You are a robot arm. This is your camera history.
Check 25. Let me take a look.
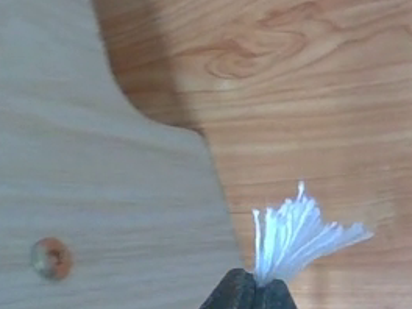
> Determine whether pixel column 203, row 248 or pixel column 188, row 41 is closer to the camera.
pixel column 203, row 248
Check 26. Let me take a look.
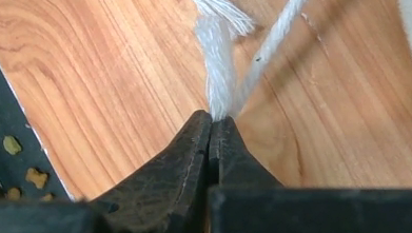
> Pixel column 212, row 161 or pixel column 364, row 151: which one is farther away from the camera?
pixel column 364, row 151
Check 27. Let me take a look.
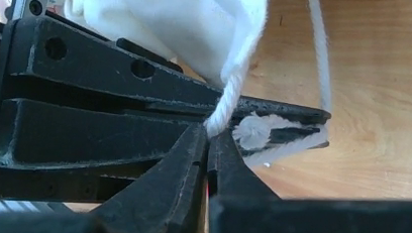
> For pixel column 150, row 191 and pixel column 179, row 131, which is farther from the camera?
pixel column 179, row 131
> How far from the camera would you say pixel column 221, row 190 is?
9.2 centimeters
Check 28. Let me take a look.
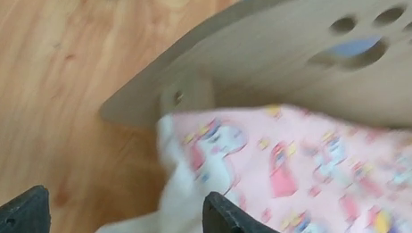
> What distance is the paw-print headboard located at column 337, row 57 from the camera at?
29.8 centimeters
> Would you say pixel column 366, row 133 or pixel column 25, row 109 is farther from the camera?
pixel column 366, row 133
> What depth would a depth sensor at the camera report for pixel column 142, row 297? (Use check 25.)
21.1 centimeters
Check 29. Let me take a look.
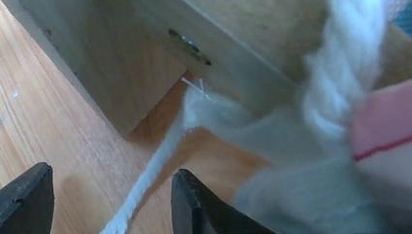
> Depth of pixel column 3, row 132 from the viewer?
16.4 centimeters
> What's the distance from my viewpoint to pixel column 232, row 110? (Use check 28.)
22.3 centimeters
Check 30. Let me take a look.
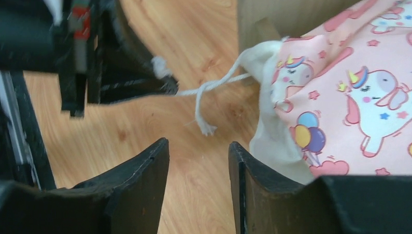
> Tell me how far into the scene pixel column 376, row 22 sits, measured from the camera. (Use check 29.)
7.1 centimeters
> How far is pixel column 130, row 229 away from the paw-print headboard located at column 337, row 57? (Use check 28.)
19.2 centimeters
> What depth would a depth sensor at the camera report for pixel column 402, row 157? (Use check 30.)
12.3 centimeters
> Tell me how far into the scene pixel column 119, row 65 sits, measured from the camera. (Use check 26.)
18.2 centimeters
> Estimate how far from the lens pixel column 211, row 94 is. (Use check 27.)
17.2 centimeters
